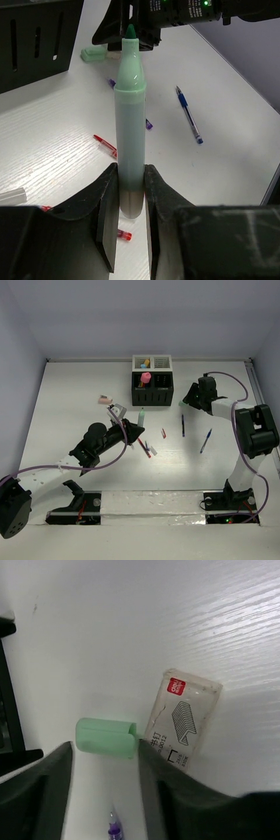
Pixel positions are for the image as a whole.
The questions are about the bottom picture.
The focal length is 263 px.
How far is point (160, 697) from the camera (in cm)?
14.7
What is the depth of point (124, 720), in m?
0.175
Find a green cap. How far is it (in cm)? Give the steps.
Location: (106, 737)
Edges: (104, 754), (108, 719)
Apparent size = sqrt((108 - 104)^2 + (754 - 719)^2) = 35 px
True size: about 2.3 cm
Depth = focal length * true size / apparent size = 263 * 2.3 / 35 = 17.3 cm
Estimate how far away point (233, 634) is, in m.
0.141
